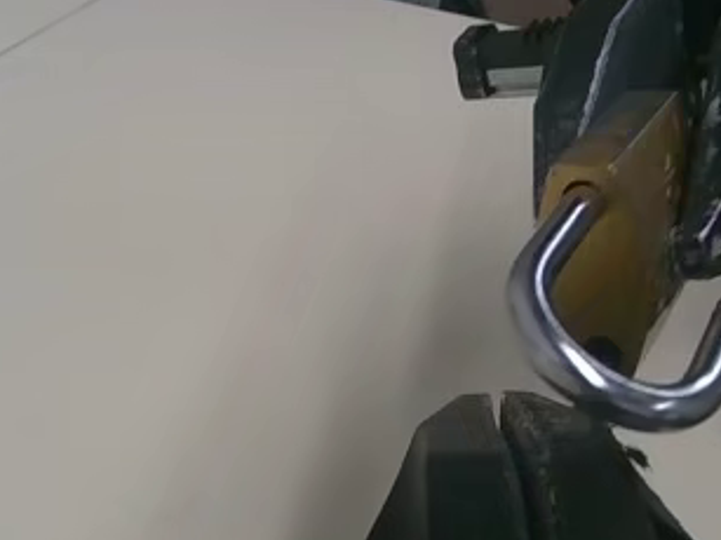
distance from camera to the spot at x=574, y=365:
81mm
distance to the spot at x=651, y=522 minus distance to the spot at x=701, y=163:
-38mm
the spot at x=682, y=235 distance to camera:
102mm
